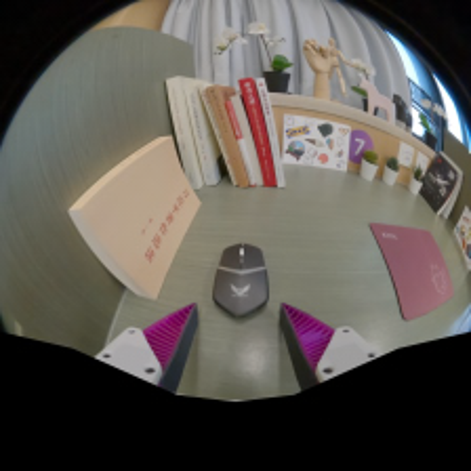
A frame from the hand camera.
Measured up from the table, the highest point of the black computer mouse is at 2.9 cm.
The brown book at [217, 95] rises 22.1 cm from the table.
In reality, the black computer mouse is 6.1 cm wide.
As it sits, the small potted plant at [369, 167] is 8.2 cm tall.
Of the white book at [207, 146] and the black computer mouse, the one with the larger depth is the white book.
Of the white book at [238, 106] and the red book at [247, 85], the red book is taller.
